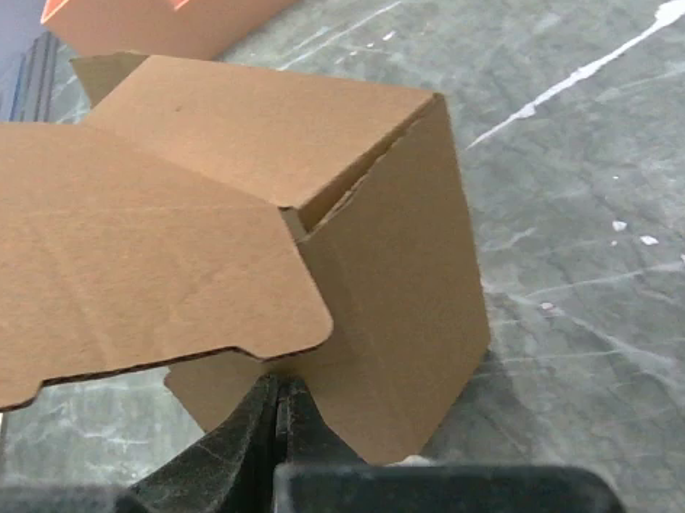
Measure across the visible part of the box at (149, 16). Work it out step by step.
True span ~ 15.3 cm
Edges: (42, 16), (272, 16)
Span in the image = 272 - 42 = 230 px
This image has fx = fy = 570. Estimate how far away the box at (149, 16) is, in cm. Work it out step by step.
Distance from the camera = focal length * true span / span in the image = 570 * 15.3 / 230 = 37.9 cm
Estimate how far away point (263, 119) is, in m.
0.16
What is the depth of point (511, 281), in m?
0.20
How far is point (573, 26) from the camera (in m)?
0.23
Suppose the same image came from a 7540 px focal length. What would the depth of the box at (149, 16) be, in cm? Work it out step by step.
Distance from the camera = focal length * true span / span in the image = 7540 * 15.3 / 230 = 501.6 cm
